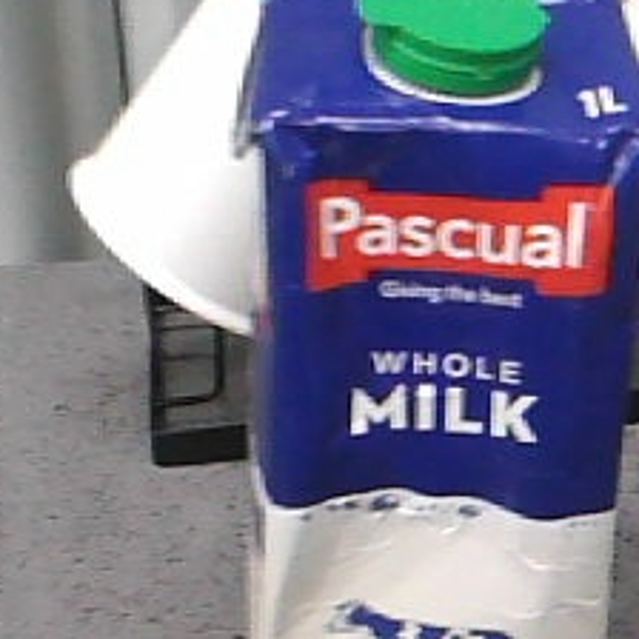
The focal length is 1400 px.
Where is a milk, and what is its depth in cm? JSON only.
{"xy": [455, 232], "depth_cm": 24.4}
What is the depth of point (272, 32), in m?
0.262
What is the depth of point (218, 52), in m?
0.410
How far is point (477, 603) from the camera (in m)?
0.277
